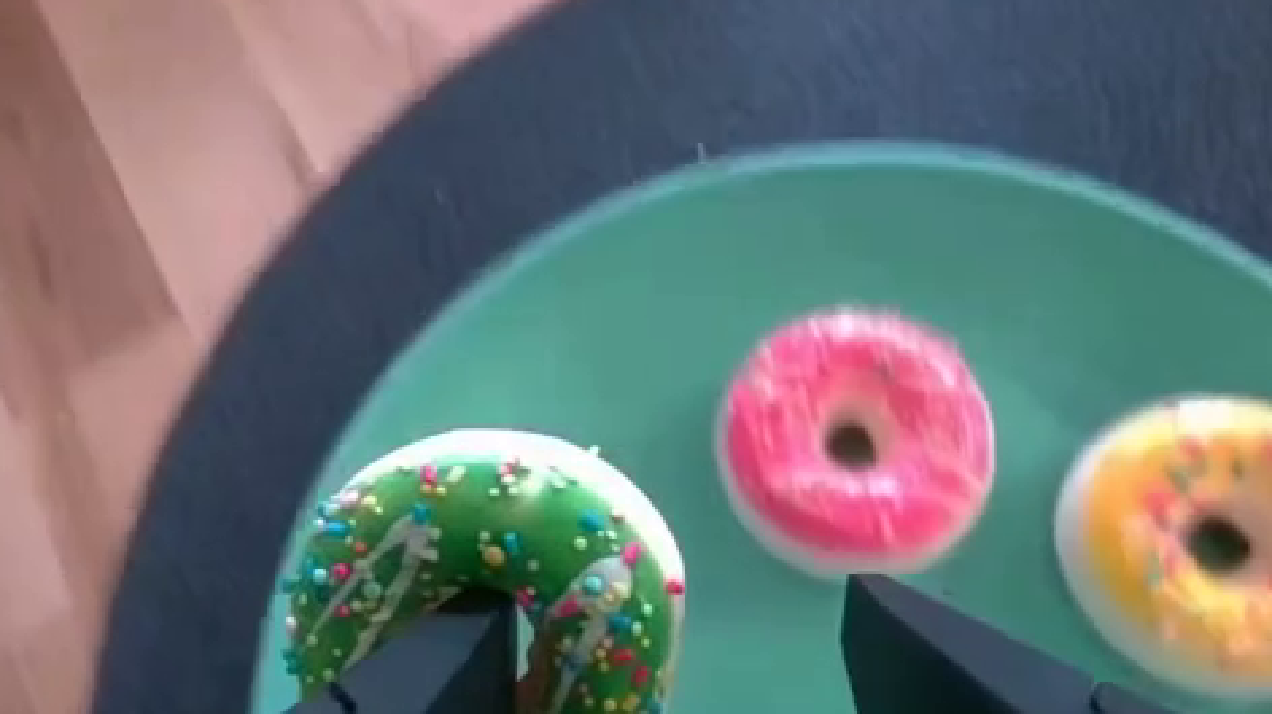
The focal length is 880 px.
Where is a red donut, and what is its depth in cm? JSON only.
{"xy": [852, 418], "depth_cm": 16.3}
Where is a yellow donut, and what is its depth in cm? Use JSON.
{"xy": [1230, 540], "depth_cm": 15.3}
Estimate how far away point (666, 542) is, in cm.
10.3
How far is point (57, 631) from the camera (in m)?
0.18
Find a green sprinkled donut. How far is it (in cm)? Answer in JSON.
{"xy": [486, 507], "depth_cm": 9.7}
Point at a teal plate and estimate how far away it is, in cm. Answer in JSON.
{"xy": [1111, 311], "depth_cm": 17.0}
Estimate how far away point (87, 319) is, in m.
0.21
